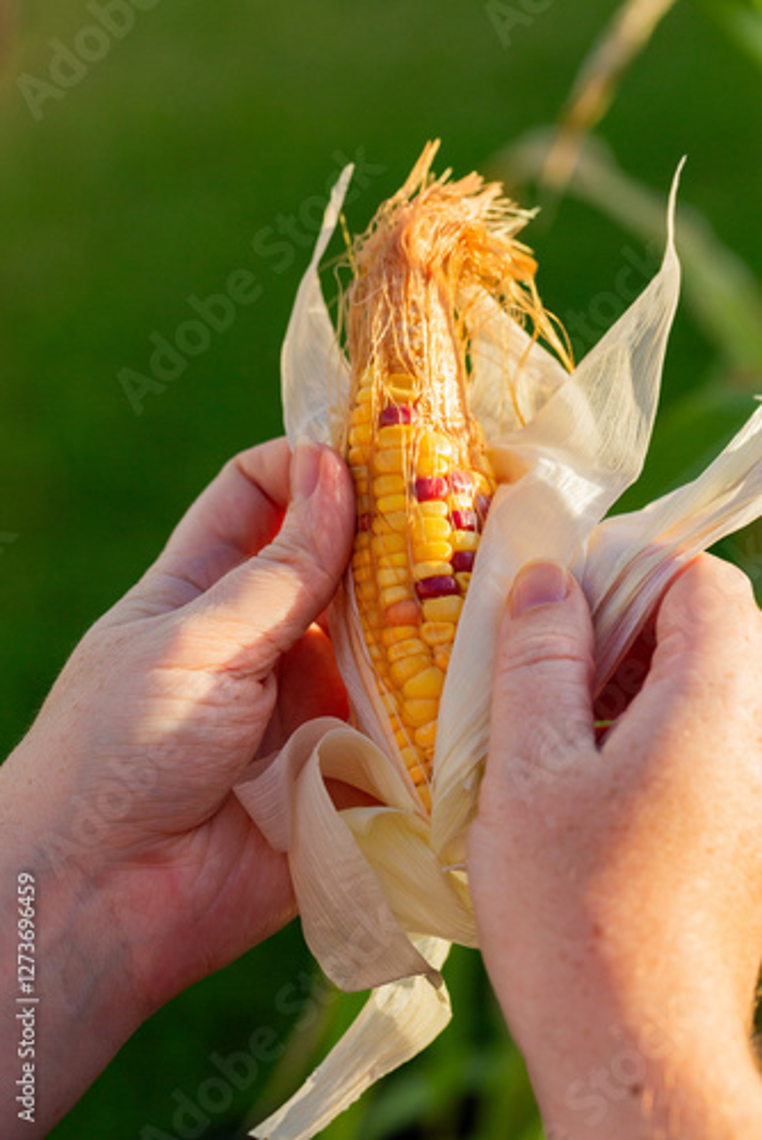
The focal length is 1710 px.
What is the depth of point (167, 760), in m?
0.419
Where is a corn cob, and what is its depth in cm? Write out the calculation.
Position in the image: (423, 434)
Edge pixels: (427, 808), (432, 147)
Apparent span = √((432 − 427)² + (808 − 147)²) = 661 px
Physical span ≈ 16.6 cm
Depth = focal length × physical span ÷ apparent span = 1710 × 16.6 ÷ 661 = 42.9 cm
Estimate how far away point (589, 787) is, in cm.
35.3
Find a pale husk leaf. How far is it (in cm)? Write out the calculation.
Position in the image: (550, 516)
Edge pixels: (436, 849), (674, 188)
Apparent span = √((674 − 436)² + (849 − 188)²) = 703 px
Physical span ≈ 17.2 cm
Depth = focal length × physical span ÷ apparent span = 1710 × 17.2 ÷ 703 = 41.8 cm
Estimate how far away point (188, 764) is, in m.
0.422
